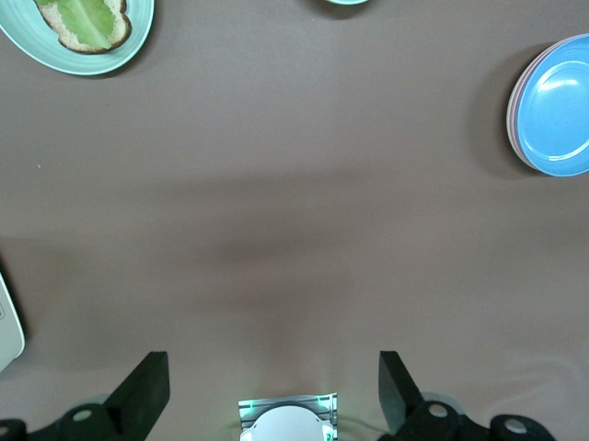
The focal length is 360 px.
How far away does the spot at 89,79 sit from the point where this was shot? Tell me briefly.
Around 484 mm.
Q: distance between the blue plate near 555,107 and the spot at 8,162? Tell me briefly.
Close to 819 mm.
Which sits closer to the camera, the spot at 43,50 or the blue plate near 555,107, in this frame? Answer in a sentence.
It's the spot at 43,50.
Estimate the camera's range to the spot at 533,174. Answer in a sentence.
The spot at 533,174 sits about 588 mm away.
Let me know the depth of the spot at 8,162. Answer in a sentence.
That's 510 mm.
What distance separates the spot at 456,306 from the camera? Tell me briefly.
Close to 660 mm.
What is the Euclidean distance between the spot at 456,306 and the spot at 89,79? Tell me briefly.
Around 702 mm.
Say the depth of the spot at 495,200. Answer in a sentence.
The camera is 597 mm from the spot at 495,200.
